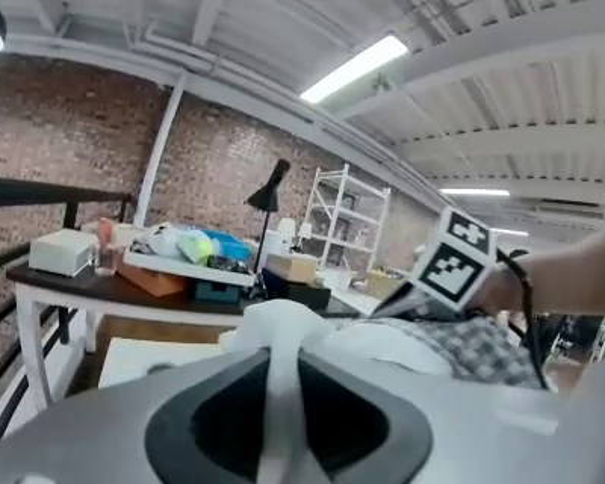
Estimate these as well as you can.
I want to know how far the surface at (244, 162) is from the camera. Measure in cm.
Roughly 279.5 centimeters.
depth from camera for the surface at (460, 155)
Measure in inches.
Somewhere near 112.8 inches.
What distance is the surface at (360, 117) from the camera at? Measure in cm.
318.7 centimeters or so.
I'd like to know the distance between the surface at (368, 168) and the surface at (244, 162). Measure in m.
Best guess: 2.189 meters.
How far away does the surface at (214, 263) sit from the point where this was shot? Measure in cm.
Looks like 66.5 centimeters.
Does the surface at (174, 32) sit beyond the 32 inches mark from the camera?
Yep
